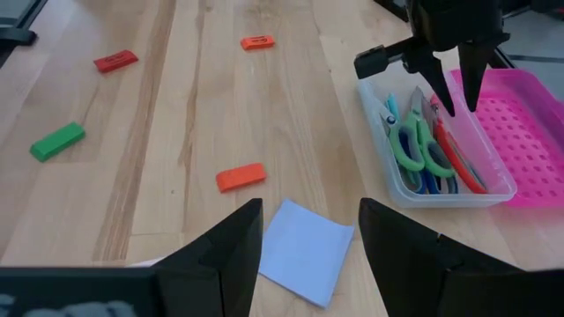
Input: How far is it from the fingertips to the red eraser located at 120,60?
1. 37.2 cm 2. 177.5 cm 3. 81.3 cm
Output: 1
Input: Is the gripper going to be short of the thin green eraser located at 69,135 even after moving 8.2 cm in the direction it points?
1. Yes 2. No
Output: 1
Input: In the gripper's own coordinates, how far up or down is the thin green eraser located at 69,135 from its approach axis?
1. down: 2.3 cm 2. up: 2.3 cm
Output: 1
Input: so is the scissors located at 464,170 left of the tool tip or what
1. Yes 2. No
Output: 2
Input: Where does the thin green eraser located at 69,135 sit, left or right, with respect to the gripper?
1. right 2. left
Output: 2
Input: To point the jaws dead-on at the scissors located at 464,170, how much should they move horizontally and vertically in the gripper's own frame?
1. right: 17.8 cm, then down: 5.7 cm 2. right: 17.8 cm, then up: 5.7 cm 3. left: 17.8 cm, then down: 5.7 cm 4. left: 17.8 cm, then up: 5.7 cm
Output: 1
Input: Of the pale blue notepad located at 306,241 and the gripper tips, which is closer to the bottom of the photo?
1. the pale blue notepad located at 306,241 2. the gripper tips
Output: 1
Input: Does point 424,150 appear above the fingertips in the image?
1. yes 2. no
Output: 1
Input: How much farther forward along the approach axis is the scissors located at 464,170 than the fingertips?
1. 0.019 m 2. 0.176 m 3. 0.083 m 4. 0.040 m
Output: 2
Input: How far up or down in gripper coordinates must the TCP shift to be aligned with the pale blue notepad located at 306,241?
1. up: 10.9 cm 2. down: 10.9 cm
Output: 2
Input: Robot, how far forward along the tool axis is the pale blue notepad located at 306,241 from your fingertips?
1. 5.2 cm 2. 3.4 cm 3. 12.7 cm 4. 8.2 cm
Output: 3
